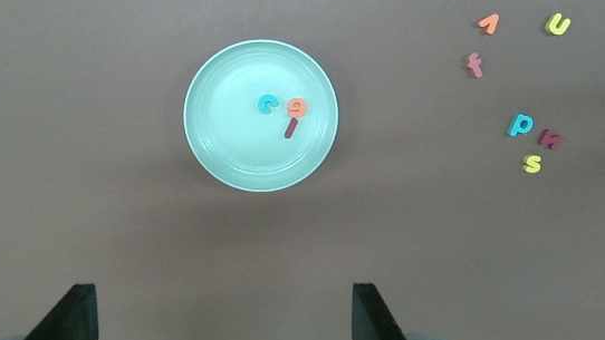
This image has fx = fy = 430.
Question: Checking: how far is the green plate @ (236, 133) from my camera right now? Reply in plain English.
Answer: The estimated depth of the green plate from the camera is 574 mm.

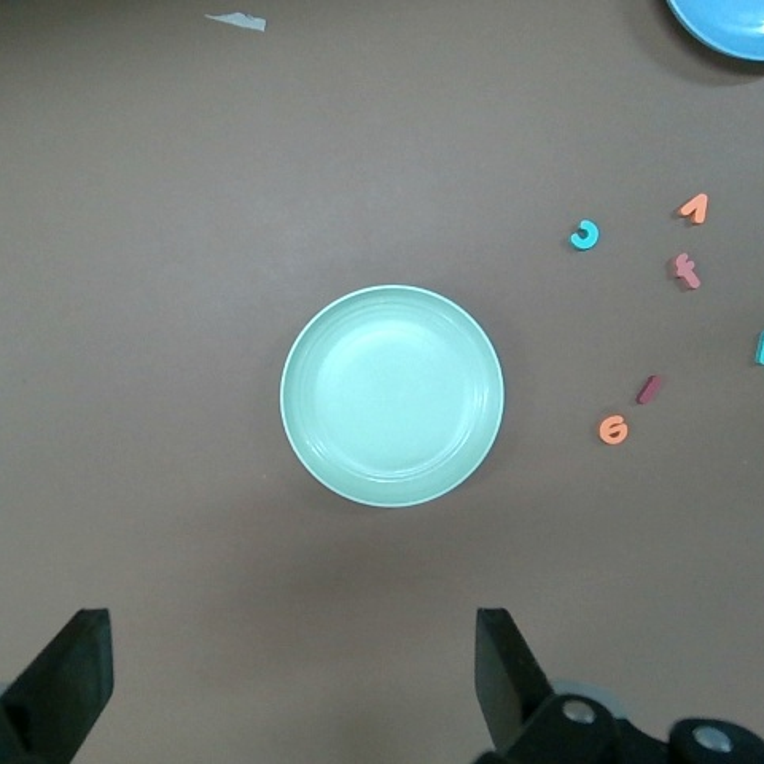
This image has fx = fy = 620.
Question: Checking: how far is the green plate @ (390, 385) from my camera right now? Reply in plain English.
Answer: The estimated depth of the green plate from the camera is 562 mm.

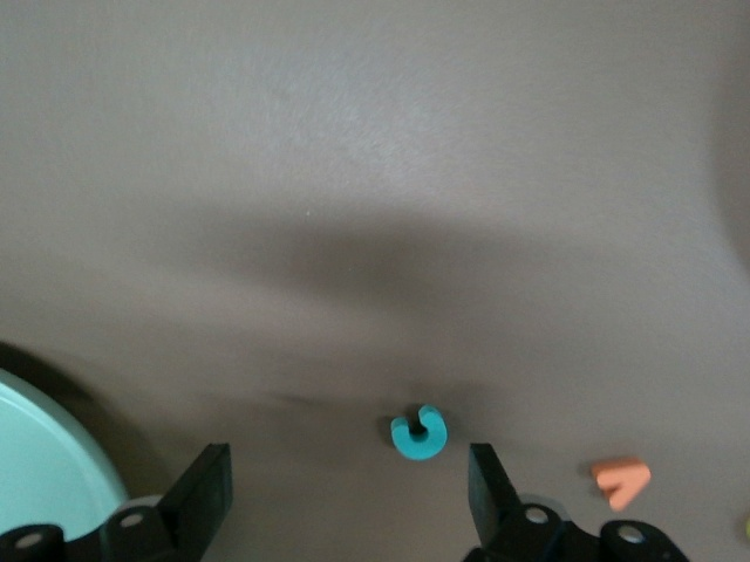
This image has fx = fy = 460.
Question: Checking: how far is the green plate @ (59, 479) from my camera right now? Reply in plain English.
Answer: The estimated depth of the green plate from the camera is 201 mm.

